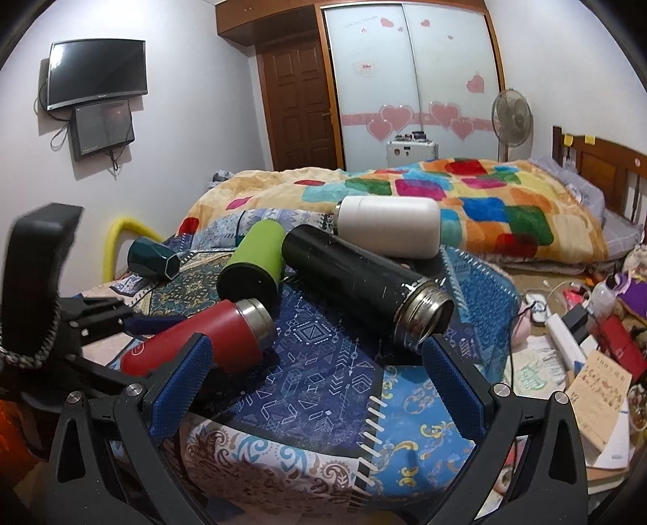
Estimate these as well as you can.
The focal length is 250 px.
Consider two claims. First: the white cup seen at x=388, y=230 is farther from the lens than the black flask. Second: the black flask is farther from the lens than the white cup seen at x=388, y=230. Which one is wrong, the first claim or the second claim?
the second claim
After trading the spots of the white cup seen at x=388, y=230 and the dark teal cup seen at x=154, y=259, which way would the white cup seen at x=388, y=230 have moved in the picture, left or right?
left
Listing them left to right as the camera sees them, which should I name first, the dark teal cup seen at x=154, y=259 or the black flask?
the dark teal cup
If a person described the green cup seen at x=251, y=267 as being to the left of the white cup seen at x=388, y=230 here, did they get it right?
yes
